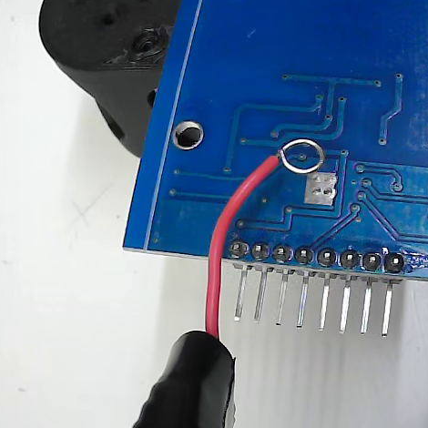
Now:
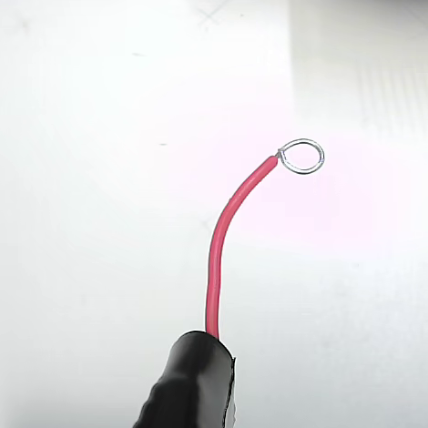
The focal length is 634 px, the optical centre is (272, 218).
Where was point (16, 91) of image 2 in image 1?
out of view
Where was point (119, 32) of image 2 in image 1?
out of view
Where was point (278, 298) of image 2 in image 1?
out of view
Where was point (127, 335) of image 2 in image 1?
out of view
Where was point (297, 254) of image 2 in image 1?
out of view
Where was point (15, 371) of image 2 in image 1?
out of view
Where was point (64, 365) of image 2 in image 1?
out of view
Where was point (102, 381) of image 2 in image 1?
out of view
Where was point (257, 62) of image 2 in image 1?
[123, 297]
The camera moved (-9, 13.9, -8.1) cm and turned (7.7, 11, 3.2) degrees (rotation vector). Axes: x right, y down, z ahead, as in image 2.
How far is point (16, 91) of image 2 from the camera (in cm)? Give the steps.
In image 1: out of view, so can't triangulate
Depth by eye ~ 28.8 cm
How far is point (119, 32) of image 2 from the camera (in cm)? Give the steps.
In image 1: out of view, so can't triangulate
Depth by eye ~ 30.3 cm
